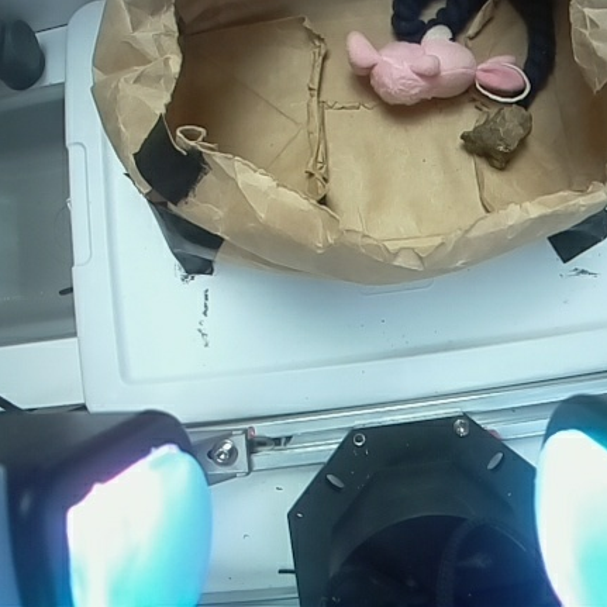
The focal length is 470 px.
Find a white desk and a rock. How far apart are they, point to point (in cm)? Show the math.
White desk: pixel (392, 333), depth ≈ 28.4 cm
Rock: pixel (497, 135), depth ≈ 26.6 cm
Gap in the image plane ≈ 13.0 cm
Depth gap = 28.4 - 26.6 = 1.8 cm
Total distance = √(gap in the image plane² + depth gap²) = √(13.0² + 1.8²) = 13.1 cm
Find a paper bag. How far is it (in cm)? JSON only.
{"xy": [351, 233], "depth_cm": 15.7}
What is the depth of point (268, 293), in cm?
29.0
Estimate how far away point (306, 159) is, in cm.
29.1
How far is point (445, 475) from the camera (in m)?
0.240
